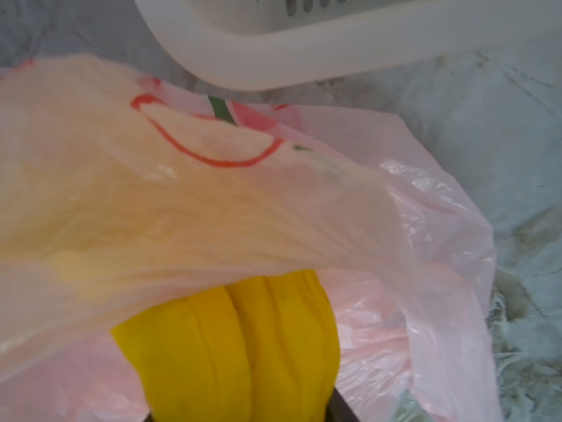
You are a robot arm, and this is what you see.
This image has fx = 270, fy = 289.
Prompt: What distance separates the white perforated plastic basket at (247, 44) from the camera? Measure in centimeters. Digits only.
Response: 8.2

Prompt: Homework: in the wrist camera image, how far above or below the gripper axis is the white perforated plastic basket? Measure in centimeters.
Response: up by 10.1

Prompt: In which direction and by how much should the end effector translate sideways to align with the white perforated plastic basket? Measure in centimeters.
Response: left by 0.2

